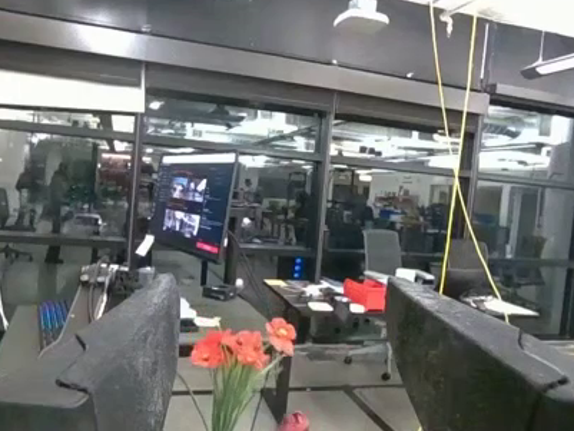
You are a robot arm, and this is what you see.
How far is the surface at (x=372, y=105) from where the picture was taken? 375 centimeters
How far is the surface at (x=215, y=57) from where the picture was taken? 326 centimeters
How far is the surface at (x=321, y=244) from where the picture was taken? 366 centimeters
How far is the surface at (x=438, y=40) from where the picture was taken? 386 centimeters
How far is the surface at (x=517, y=122) from where the picture was taken? 469 centimeters
How far is the surface at (x=357, y=30) from where the picture was taken? 254 centimeters
How far does the camera sit from the surface at (x=12, y=83)? 296 centimeters
The surface at (x=438, y=40) to the surface at (x=215, y=57), how far? 186 centimeters
